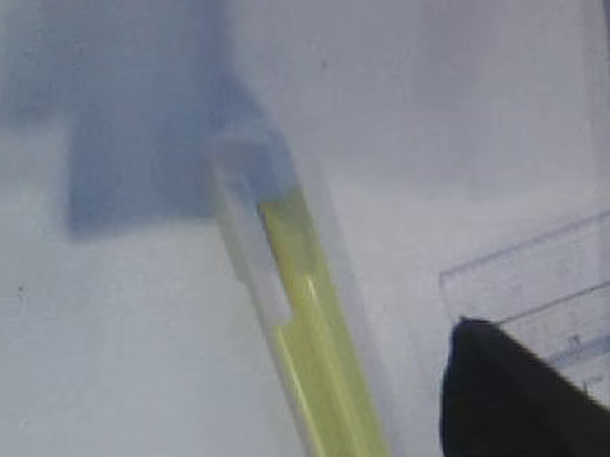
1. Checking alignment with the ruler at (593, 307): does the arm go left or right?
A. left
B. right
B
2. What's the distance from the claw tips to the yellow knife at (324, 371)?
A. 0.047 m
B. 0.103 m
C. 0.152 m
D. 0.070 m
A
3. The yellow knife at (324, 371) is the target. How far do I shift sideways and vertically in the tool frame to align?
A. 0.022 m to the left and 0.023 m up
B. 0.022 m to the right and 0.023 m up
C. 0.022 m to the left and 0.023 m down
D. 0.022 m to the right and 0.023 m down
D
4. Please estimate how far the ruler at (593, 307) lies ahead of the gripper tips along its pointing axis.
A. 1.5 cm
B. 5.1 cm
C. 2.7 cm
B
